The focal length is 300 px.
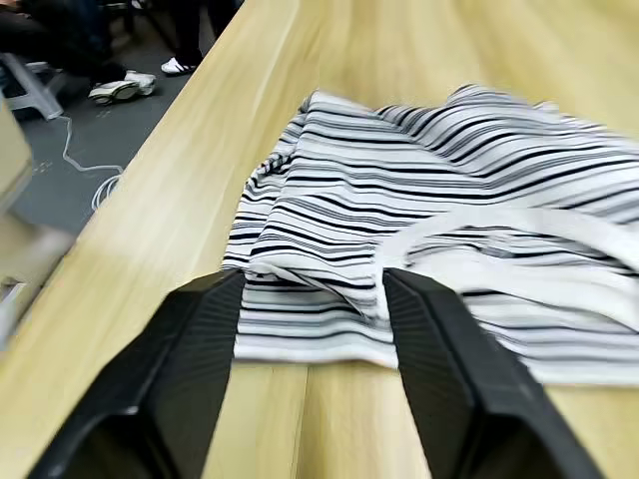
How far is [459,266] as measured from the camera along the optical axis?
17.0 centimetres

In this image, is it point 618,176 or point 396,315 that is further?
point 618,176

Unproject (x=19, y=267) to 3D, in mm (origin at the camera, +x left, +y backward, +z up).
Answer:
(180, -181, -7)

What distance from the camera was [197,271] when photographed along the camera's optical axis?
0.186 metres

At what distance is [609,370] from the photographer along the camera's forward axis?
137 millimetres

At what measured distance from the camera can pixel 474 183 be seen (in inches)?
8.07

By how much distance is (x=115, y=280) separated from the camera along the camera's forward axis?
7.48 inches

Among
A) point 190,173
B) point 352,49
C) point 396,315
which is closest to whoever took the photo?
point 396,315

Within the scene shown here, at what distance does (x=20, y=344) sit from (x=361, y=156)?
0.244m

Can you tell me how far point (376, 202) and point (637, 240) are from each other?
0.468 feet

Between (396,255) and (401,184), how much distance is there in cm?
6.3

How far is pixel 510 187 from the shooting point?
0.645ft

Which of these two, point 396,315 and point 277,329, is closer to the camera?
point 396,315

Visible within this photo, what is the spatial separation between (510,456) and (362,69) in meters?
0.375

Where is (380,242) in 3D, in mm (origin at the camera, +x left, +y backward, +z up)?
(-37, -181, 8)

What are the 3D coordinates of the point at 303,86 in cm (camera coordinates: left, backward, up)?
(1.6, -32.4, 18.2)

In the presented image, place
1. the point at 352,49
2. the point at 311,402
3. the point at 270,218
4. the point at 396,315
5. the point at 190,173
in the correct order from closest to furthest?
the point at 396,315 → the point at 311,402 → the point at 270,218 → the point at 190,173 → the point at 352,49

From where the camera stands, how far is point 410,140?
0.776ft

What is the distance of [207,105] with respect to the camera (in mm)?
314

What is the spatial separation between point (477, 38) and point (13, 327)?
1.652ft

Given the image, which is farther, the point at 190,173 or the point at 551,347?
the point at 190,173

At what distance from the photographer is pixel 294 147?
237 millimetres

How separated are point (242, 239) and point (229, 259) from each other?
18mm
